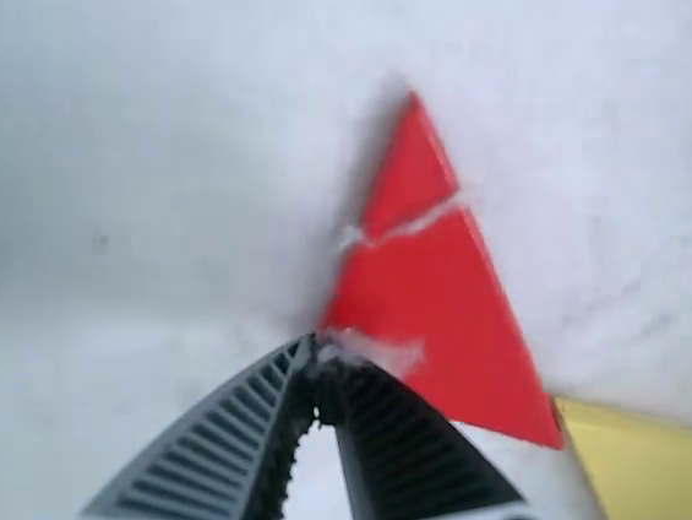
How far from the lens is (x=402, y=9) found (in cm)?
10.0

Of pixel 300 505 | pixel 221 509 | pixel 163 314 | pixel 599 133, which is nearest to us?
pixel 221 509

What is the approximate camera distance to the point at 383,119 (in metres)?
0.110

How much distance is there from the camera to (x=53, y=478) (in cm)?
15.6

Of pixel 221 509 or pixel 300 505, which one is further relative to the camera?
pixel 300 505

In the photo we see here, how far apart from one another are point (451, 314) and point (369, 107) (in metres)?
0.048

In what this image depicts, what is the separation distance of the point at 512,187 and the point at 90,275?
9.5 cm

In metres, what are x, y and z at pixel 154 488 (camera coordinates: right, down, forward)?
(-0.029, 0.034, 0.084)

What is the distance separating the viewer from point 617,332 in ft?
0.438

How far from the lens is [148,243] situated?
0.122m

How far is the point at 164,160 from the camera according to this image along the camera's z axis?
11.4cm

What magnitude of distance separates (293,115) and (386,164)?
0.83 inches

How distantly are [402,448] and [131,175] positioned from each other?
0.250 ft

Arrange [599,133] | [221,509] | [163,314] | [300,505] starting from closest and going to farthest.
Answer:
[221,509], [599,133], [163,314], [300,505]

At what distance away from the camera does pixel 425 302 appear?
0.399 feet

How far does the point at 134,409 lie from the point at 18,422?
0.031 m

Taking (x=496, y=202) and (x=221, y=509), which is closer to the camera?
(x=221, y=509)

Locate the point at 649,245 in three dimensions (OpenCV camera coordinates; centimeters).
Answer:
(6.7, -0.3, 12.3)

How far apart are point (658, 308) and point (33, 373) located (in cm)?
15.2

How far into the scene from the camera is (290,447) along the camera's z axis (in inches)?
4.07

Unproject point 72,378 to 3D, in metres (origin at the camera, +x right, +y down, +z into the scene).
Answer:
(-0.069, 0.030, 0.140)

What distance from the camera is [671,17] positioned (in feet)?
0.330
